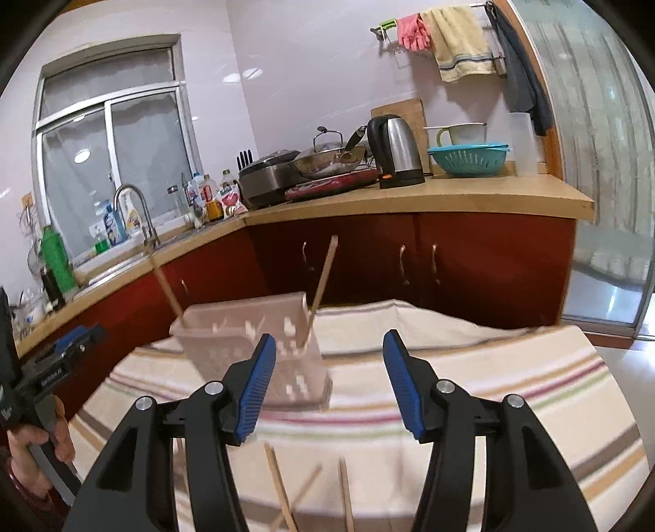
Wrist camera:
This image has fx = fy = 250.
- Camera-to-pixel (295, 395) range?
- ~290 mm
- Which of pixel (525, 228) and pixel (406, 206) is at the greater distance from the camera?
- pixel (406, 206)
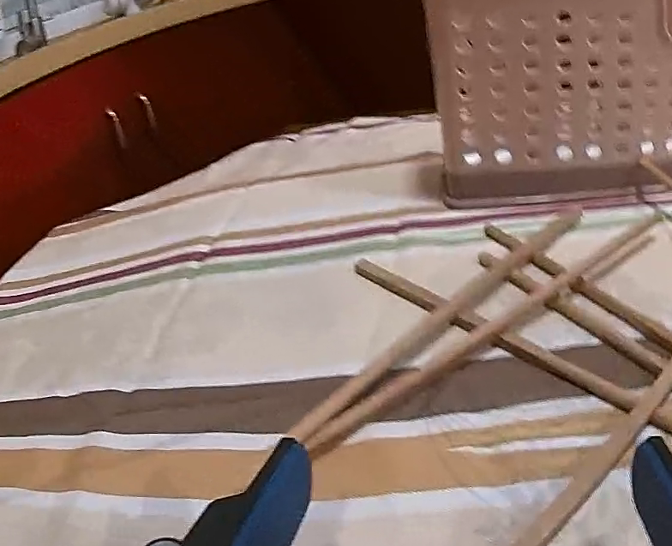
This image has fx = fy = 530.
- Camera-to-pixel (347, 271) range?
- ~295 mm
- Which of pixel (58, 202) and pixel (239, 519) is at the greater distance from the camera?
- pixel (58, 202)
